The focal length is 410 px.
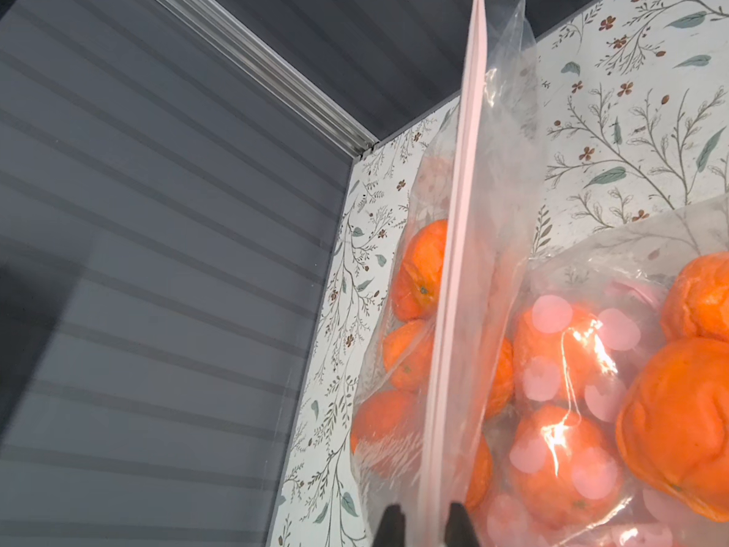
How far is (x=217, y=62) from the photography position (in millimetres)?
643

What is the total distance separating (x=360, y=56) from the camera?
0.634 meters

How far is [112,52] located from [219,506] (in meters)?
0.526

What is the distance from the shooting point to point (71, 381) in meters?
0.454

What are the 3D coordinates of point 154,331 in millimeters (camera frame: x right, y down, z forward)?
(-236, 64, 513)

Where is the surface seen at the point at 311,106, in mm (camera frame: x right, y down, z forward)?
(-81, -257, 710)

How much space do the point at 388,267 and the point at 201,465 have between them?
31.0cm

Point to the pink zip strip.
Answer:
(461, 210)

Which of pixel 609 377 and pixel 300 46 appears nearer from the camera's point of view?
pixel 609 377

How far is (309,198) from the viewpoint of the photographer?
696mm

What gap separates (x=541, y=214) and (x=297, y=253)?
39.5 cm

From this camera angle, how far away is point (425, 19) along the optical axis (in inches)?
22.03

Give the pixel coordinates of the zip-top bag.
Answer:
(512, 134)

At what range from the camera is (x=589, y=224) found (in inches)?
12.71

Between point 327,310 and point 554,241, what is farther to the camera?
point 327,310

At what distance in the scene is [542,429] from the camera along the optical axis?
212 mm

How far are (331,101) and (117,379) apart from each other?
49.1cm

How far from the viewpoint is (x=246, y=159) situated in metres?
0.638

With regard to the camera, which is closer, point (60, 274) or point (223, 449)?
point (60, 274)
